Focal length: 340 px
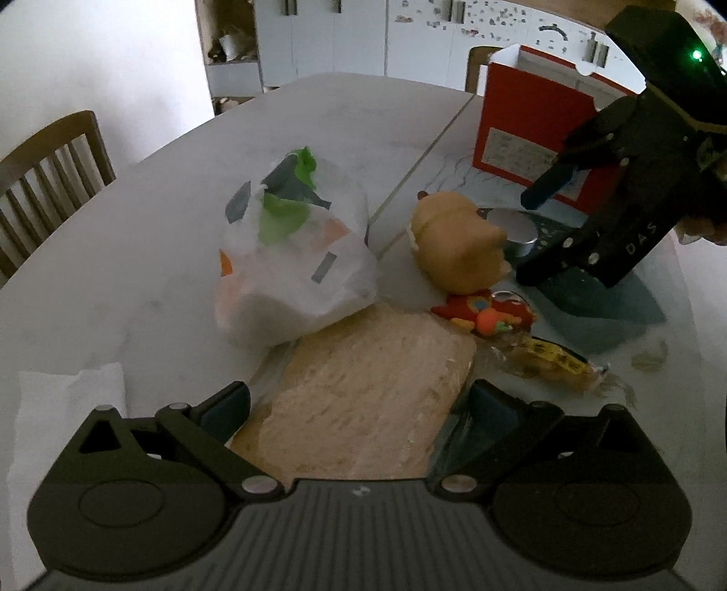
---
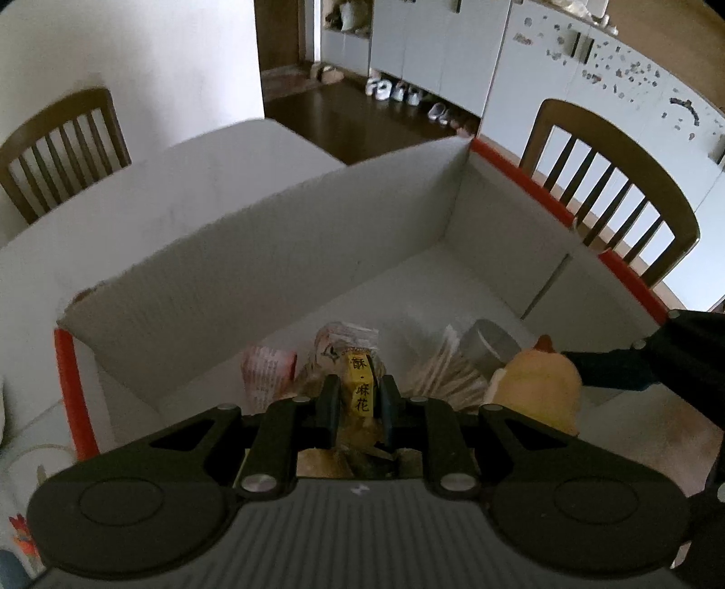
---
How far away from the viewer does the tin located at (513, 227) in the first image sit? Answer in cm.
I'd say 22.1 centimetres.
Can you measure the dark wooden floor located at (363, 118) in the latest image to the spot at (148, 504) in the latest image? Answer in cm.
221.6 centimetres or so.
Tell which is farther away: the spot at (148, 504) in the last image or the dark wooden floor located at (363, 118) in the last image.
the dark wooden floor located at (363, 118) in the last image
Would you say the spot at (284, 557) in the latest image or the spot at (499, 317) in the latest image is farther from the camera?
My answer is the spot at (499, 317) in the latest image.
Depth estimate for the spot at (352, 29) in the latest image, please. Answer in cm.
I'd say 198.3 centimetres.
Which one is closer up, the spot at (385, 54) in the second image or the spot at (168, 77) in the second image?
The spot at (168, 77) in the second image.
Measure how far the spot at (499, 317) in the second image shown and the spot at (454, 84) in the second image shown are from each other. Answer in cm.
Around 193.8 centimetres.
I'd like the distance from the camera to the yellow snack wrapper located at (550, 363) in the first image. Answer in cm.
Roughly 15.2 centimetres from the viewpoint.
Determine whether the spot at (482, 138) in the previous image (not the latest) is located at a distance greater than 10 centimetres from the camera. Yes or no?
Yes.
